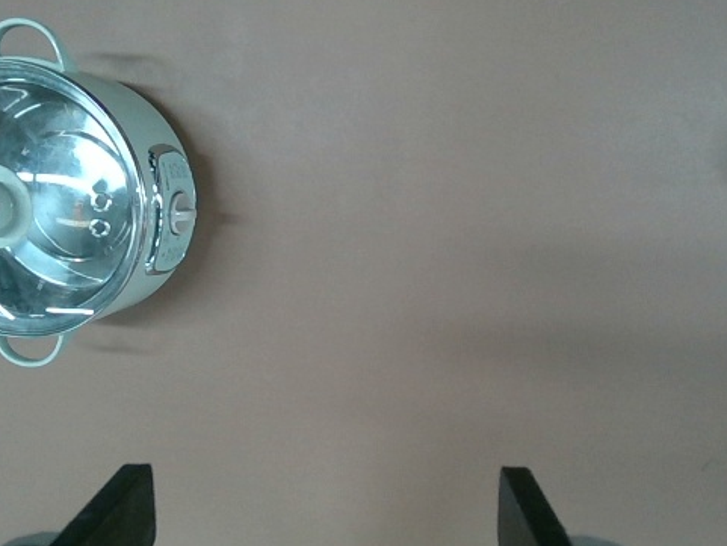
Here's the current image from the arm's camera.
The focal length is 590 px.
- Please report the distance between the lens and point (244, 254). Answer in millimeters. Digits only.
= 640
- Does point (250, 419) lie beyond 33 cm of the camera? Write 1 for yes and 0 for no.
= 1
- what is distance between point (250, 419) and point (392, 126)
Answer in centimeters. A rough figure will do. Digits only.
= 36
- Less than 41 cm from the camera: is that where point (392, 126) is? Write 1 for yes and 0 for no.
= 0
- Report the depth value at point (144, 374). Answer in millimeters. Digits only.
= 673
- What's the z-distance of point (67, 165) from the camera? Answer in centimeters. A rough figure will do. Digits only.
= 59
